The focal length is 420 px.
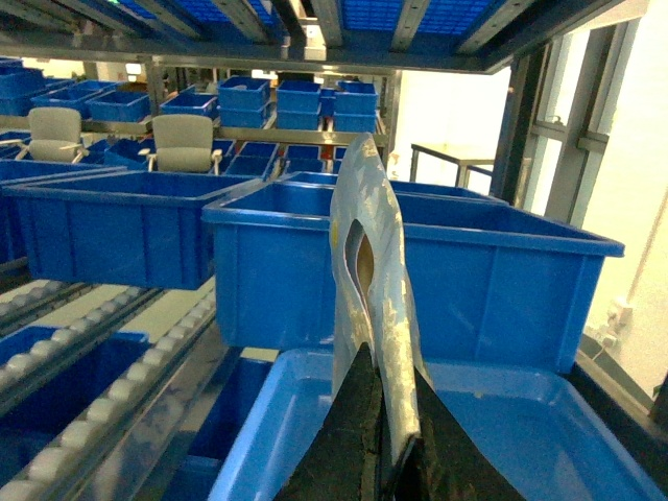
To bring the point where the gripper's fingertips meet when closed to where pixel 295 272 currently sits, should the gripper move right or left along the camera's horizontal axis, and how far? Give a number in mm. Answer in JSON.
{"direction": "left", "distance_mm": 63}

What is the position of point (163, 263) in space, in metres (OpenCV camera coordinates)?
(-0.318, 0.008, 0.732)

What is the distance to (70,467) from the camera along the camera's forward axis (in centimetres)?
38.3

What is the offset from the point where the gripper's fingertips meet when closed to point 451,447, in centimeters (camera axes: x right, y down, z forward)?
(0.8, 0.7, -3.6)

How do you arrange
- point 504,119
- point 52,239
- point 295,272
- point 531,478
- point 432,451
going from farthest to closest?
point 504,119 → point 52,239 → point 295,272 → point 531,478 → point 432,451

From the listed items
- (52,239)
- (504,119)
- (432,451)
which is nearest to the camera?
(432,451)

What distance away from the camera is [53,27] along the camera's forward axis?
90.6cm

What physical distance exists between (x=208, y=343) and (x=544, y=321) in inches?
15.77

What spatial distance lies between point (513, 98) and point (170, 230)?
72.6 cm

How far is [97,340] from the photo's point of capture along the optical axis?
2.024ft

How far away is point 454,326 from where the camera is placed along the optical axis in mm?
487

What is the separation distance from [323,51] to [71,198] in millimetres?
601

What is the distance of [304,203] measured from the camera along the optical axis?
785 mm

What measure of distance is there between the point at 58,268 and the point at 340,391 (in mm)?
840

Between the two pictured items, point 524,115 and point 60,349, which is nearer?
point 60,349

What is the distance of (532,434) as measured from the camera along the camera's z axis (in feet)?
1.38

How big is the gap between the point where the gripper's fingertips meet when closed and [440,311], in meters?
0.40

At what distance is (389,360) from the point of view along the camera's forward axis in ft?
0.26

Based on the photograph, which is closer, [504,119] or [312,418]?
[312,418]

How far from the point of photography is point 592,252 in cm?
45.6

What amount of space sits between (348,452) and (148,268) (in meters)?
0.75

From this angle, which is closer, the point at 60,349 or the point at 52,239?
the point at 60,349

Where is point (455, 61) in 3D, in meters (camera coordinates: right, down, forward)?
(0.250, -0.445, 0.932)

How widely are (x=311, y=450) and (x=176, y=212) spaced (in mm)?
699

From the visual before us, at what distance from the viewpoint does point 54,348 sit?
0.54m

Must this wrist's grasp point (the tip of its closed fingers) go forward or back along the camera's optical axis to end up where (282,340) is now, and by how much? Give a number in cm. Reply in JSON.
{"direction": "forward", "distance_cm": 39.7}

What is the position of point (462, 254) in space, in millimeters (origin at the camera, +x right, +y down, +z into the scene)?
(131, -5, 460)
